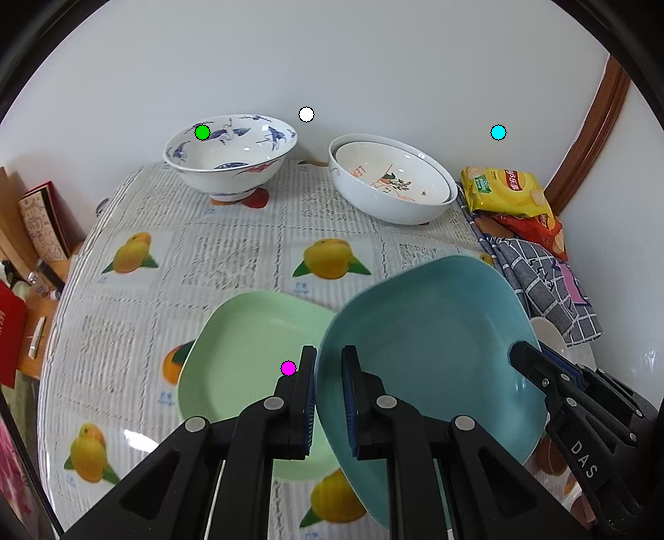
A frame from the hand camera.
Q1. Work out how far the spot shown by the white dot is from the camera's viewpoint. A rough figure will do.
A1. 35cm

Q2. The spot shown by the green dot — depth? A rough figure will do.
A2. 30cm

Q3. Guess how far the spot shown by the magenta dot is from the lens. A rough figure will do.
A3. 21cm

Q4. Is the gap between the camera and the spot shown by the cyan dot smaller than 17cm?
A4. no

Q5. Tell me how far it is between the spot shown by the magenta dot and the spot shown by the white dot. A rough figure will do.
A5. 38cm

